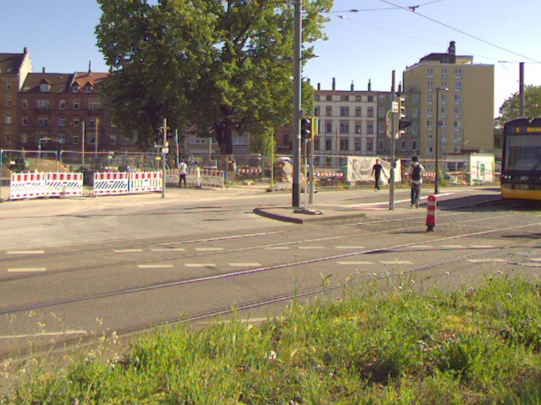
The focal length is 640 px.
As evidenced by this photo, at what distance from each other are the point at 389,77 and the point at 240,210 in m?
7.32

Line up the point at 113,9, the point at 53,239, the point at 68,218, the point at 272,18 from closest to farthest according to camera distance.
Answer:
the point at 53,239 → the point at 68,218 → the point at 113,9 → the point at 272,18

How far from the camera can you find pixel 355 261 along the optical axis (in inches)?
383

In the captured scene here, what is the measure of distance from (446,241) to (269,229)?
12.0 ft

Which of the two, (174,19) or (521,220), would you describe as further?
(174,19)

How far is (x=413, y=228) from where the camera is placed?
48.8ft

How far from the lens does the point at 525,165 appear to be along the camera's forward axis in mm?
24913

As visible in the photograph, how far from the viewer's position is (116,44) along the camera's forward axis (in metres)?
49.5

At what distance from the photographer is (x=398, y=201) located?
22999 millimetres

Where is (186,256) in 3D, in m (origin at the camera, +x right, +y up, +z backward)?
(-1.29, -0.78, -9.73)

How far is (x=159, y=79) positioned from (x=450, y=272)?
42.6 meters

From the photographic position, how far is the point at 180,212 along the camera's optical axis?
698 inches

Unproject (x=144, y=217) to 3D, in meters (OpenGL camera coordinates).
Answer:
(-3.23, -0.36, -16.24)

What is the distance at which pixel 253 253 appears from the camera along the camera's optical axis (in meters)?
10.3

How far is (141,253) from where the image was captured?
995 cm

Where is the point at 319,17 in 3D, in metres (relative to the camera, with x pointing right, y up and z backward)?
(4.49, 16.49, -58.80)

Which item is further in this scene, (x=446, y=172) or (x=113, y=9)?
(x=446, y=172)

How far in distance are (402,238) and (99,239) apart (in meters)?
5.77

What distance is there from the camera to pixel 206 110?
51.4 metres

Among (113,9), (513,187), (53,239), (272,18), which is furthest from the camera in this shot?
(272,18)

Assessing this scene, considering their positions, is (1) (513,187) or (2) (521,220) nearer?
(2) (521,220)

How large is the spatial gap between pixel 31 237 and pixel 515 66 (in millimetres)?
32923

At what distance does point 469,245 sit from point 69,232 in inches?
298
